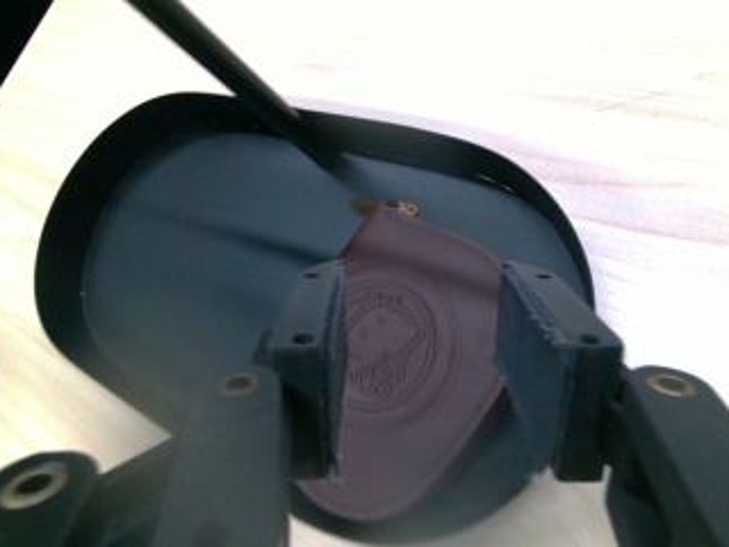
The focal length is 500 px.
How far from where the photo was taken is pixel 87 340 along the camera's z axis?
0.279 metres

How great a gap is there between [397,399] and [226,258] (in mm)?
133

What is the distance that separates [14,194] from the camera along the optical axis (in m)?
0.370

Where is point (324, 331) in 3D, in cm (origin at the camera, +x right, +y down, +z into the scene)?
(-0.6, 0.9, 8.1)

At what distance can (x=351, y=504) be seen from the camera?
0.555 feet

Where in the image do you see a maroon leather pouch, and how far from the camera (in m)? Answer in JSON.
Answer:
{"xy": [411, 343], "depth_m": 0.175}

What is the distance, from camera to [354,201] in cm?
23.6

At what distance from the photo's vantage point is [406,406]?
170 mm

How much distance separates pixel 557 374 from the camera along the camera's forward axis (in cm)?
7.5

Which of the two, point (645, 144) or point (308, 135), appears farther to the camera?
point (308, 135)

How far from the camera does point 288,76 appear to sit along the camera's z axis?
287 millimetres

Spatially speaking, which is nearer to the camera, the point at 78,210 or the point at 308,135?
the point at 308,135

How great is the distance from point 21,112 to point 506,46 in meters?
0.386

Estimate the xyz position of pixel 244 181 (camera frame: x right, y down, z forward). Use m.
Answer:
(-0.065, -0.050, 0.272)

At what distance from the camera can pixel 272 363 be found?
77mm

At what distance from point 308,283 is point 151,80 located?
1.011ft

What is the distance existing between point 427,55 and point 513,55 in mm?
44

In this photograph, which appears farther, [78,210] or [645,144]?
[78,210]
